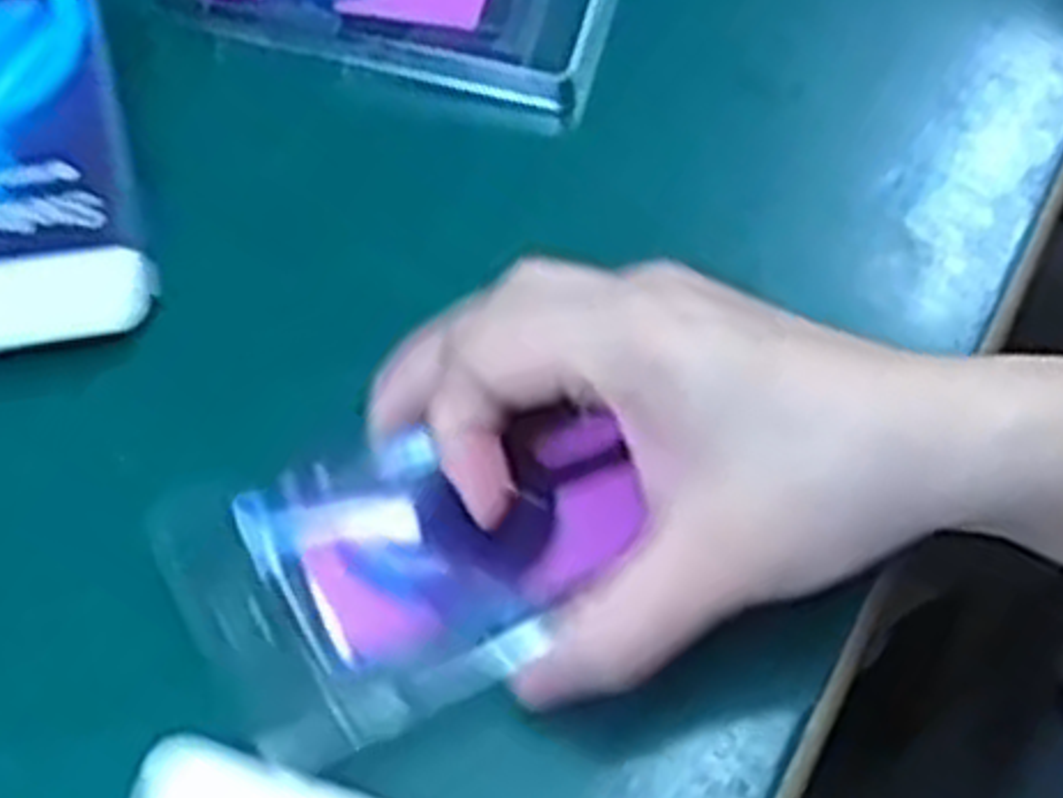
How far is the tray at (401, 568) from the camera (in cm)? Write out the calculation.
Opposite edges: (204, 657), (630, 453)
Actual size ≈ 11.0 cm
Apparent size = √((630 − 204)² + (657 − 453)²) = 472 px
Focal length ≈ 1630 px
Distance = focal length × actual size ÷ apparent size = 1630 × 11.0 ÷ 472 = 38.0 cm
